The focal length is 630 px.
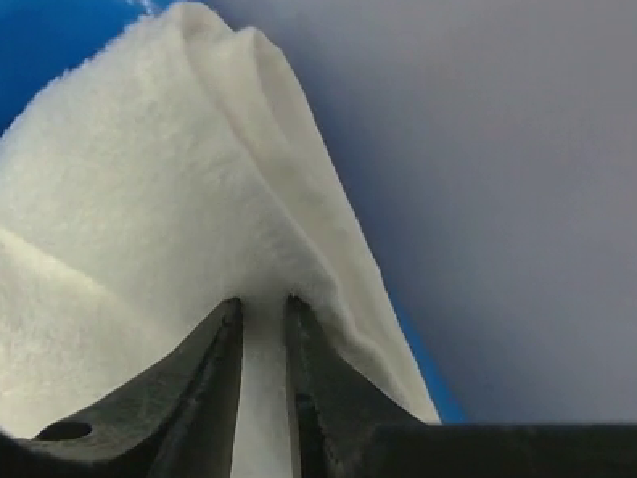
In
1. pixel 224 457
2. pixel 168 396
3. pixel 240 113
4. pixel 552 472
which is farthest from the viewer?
pixel 240 113

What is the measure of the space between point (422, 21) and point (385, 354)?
2.84 inches

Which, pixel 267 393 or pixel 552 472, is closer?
pixel 552 472

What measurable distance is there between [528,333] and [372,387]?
0.081 m

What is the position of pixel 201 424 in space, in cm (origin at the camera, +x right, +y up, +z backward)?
(-1.6, -2.5, -8.5)

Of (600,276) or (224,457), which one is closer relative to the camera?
(224,457)

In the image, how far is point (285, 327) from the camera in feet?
0.440

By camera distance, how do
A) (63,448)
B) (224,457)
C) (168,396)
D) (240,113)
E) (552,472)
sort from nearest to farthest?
(552,472)
(63,448)
(168,396)
(224,457)
(240,113)

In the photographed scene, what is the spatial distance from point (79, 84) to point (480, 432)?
0.130 m

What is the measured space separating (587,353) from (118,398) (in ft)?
0.371

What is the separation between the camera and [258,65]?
0.459 feet

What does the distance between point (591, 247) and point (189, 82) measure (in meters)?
0.091

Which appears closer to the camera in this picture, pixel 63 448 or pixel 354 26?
pixel 63 448

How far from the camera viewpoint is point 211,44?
0.136 m

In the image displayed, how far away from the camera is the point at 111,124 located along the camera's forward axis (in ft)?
0.449

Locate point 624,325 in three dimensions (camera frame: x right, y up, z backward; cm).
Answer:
(6.7, -1.9, -14.2)

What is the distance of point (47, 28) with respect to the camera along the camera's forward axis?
157 millimetres

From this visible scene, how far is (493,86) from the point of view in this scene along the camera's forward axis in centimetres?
12.9

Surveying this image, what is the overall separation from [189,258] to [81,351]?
3.7 centimetres

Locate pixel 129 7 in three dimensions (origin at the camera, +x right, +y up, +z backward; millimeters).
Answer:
(-47, 58, -155)

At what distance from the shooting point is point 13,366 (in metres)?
0.149

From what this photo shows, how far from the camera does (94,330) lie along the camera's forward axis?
0.153 m

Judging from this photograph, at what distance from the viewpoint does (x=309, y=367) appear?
101mm
